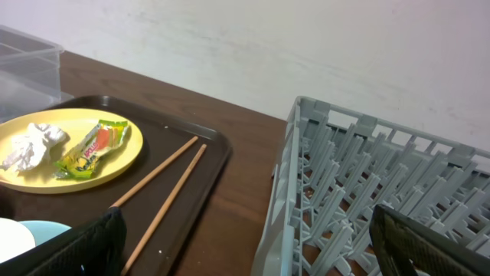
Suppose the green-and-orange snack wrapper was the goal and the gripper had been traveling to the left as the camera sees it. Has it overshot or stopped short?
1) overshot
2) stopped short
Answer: 2)
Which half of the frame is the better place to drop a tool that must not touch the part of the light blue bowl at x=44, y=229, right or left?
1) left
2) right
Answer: 2)
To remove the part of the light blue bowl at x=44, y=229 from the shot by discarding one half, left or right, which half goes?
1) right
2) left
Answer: 2)
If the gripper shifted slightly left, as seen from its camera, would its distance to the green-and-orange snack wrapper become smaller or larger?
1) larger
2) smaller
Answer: 2)
